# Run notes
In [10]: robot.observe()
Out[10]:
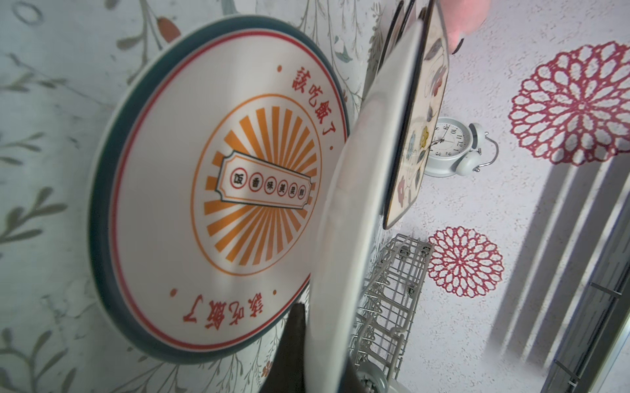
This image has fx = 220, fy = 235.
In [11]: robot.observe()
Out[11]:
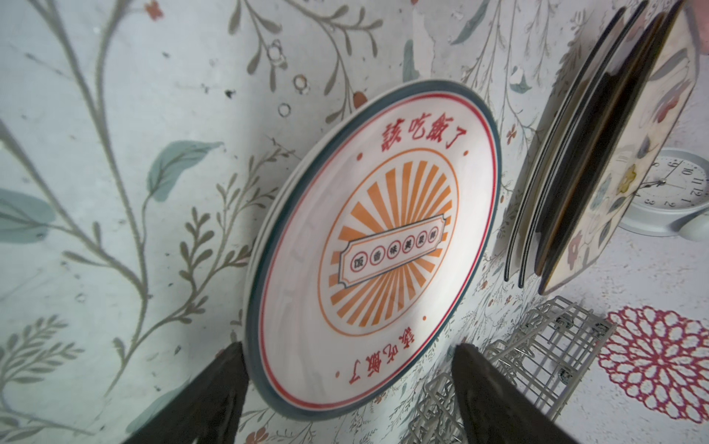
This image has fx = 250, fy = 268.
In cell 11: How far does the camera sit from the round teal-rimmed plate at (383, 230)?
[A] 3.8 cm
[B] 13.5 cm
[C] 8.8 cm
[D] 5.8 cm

B

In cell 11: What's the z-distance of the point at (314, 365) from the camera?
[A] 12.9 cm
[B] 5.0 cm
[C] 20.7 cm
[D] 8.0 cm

A

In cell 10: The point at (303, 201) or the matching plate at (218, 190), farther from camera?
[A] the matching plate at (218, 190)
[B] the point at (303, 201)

B

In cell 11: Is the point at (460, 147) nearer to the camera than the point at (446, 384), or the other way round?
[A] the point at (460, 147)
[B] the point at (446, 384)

A

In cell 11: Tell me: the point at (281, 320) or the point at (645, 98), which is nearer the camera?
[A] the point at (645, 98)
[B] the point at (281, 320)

B

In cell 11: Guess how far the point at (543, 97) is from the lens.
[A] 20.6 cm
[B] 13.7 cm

A

